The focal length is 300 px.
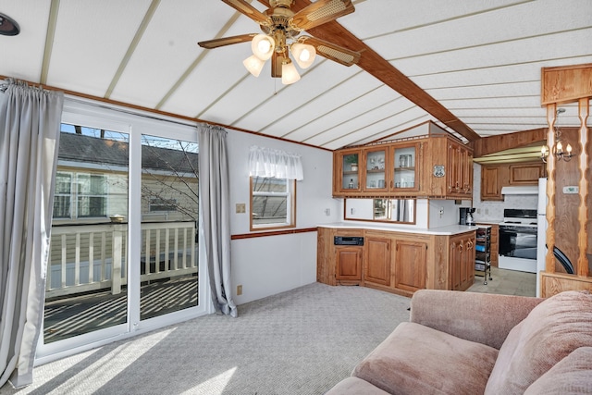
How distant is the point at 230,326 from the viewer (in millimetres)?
3078

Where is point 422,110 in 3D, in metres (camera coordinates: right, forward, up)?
(1.61, 3.77, 1.11)

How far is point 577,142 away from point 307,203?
4.10 m

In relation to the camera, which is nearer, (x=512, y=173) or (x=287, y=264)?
(x=287, y=264)

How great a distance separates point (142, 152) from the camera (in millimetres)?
3004

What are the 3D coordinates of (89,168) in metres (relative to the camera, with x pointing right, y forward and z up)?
(-1.87, 2.68, 0.26)

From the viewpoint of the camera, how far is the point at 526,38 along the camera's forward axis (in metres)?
1.99

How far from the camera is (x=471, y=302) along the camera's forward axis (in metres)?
1.88

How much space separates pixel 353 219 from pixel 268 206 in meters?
1.67

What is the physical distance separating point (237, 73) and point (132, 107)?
1114 millimetres

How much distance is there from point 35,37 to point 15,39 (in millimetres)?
119

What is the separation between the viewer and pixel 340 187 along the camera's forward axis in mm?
4988

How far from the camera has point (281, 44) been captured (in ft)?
5.09

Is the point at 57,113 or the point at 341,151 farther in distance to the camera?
the point at 341,151

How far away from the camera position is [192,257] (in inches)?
142

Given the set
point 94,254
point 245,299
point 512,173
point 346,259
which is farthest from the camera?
point 512,173

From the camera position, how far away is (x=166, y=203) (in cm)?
333

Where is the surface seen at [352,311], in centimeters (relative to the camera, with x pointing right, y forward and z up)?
(68, 352, -135)

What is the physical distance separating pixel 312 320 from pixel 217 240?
136cm

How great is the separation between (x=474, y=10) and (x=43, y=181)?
317 cm

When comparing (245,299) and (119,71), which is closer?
(119,71)

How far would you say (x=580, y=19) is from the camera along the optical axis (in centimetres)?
177

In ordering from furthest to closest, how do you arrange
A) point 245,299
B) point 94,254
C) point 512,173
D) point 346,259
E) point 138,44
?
point 512,173
point 346,259
point 245,299
point 94,254
point 138,44
